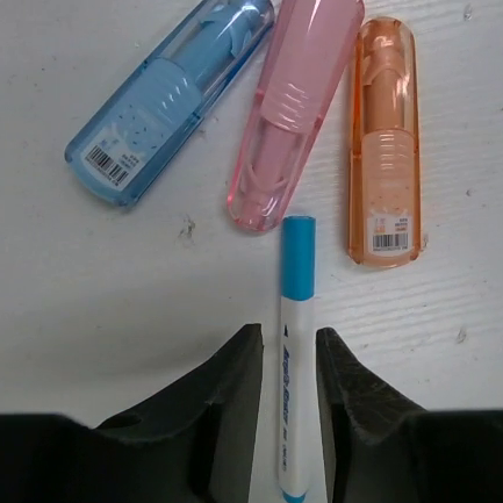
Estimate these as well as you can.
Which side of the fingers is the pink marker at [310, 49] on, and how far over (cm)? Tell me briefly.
That's 0.8cm to the right.
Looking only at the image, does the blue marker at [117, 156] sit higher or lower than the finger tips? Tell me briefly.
In the image, the blue marker at [117, 156] appears higher than the finger tips.
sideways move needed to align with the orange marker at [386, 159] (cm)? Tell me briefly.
My estimate is 3.4cm to the right.
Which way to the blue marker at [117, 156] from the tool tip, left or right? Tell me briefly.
Left, judging by the image.
